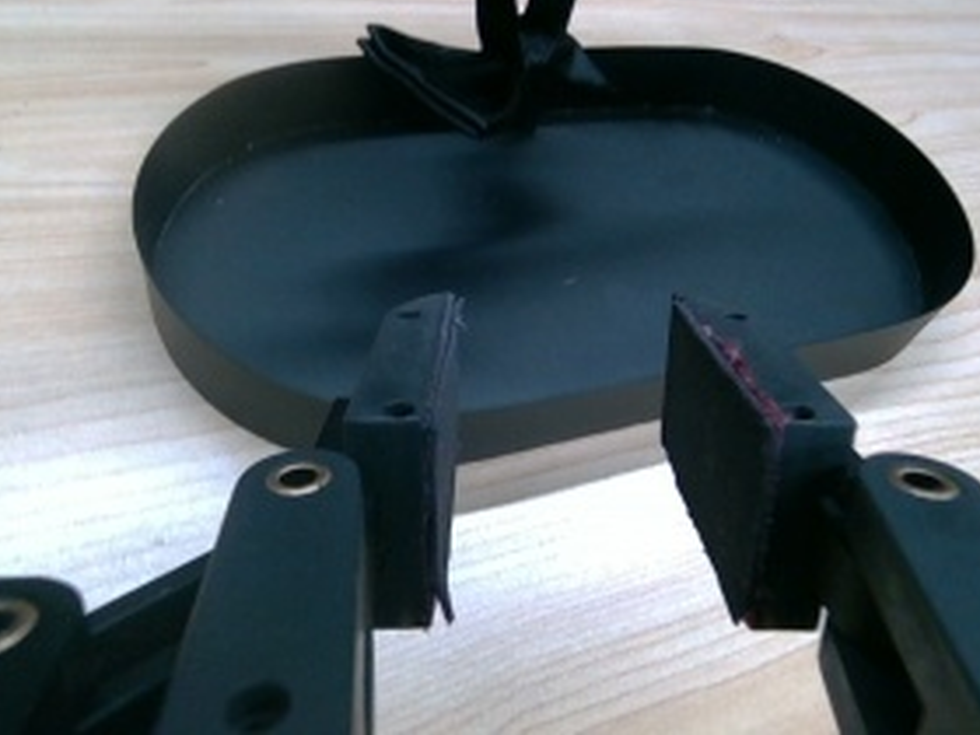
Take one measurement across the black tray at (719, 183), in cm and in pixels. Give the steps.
Real size ≈ 29.1 cm
Edges: (150, 268), (972, 236)
Apparent size = √((972 − 150)² + (268 − 236)²) = 823 px
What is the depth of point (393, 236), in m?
0.261
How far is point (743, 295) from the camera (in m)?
0.277
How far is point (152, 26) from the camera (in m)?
0.317
